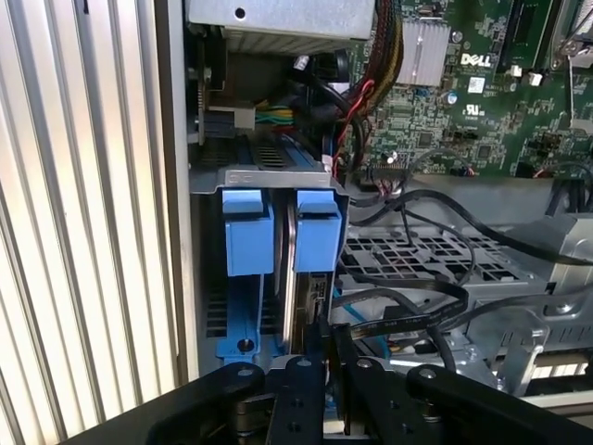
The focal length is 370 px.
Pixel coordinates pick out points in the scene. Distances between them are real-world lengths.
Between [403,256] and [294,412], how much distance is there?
0.785ft

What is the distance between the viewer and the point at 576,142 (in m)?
0.325

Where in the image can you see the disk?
[290,263]

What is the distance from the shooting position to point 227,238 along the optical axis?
15.6 cm

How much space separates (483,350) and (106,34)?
350mm

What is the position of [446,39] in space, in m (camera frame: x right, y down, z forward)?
(0.109, -0.136, 0.264)

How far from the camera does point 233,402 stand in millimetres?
89

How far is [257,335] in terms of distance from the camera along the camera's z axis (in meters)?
0.223

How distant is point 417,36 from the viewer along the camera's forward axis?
261 millimetres

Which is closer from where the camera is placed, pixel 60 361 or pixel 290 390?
pixel 290 390

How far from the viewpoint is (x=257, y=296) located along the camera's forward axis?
8.98 inches

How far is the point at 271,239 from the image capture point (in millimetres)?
161

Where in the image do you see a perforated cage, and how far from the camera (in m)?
(417, 255), 0.303 m

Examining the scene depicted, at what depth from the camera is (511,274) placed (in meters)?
0.281

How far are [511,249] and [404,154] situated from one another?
0.119 metres

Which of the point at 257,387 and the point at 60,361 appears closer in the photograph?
the point at 257,387

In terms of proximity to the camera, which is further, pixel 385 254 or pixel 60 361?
pixel 60 361

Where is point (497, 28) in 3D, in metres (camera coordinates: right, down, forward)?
(0.152, -0.150, 0.274)

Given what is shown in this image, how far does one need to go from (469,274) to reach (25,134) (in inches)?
13.35
